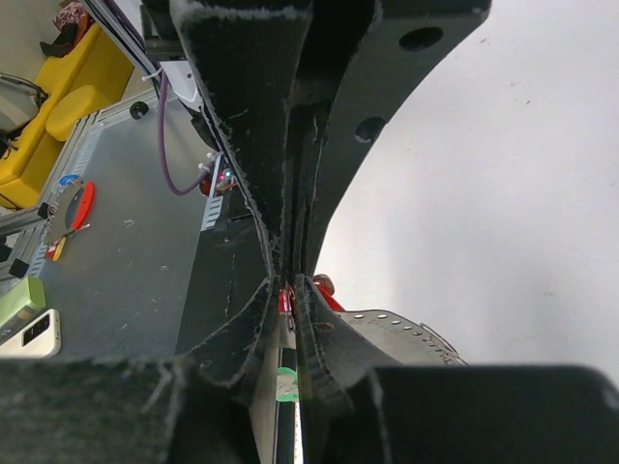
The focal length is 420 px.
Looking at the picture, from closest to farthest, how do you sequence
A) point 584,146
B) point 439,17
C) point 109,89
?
1. point 439,17
2. point 584,146
3. point 109,89

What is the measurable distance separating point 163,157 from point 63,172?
32.4 cm

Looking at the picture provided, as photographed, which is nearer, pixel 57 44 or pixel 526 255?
pixel 526 255

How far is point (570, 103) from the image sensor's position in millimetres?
444

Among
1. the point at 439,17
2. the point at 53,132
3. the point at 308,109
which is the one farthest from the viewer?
the point at 53,132

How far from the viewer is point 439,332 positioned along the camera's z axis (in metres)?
0.37

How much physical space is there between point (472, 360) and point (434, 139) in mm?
259

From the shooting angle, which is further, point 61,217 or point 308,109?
point 61,217

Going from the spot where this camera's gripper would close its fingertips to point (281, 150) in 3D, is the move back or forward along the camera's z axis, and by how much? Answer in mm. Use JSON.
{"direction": "back", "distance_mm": 42}

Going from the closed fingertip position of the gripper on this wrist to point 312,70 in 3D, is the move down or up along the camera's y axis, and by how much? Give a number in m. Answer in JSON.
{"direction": "up", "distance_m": 0.055}

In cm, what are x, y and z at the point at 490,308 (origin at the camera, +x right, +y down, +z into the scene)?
(15.5, 6.6, 36.4)

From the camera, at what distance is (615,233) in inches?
14.04

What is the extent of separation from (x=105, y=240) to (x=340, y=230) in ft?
1.33

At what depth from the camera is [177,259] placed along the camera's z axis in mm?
561

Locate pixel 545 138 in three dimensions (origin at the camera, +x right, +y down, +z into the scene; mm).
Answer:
(240, -95, 433)

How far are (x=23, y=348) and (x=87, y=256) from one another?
6.28 inches

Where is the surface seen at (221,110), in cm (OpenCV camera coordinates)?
(-1.9, -2.7, 9.2)

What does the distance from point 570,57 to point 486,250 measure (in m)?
0.26

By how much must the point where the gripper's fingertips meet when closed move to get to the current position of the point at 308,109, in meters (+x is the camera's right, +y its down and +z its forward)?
(0.008, -0.050, -0.045)

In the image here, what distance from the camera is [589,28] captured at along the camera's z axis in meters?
0.49

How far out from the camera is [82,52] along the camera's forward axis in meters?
2.67

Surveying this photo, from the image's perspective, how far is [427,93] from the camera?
54.0 cm

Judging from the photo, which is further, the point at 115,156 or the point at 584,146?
the point at 115,156

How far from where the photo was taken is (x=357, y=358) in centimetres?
7.8

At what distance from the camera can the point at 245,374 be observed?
67mm

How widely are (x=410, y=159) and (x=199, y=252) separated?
29.1 cm

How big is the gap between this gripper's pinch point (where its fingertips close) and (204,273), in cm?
39.6
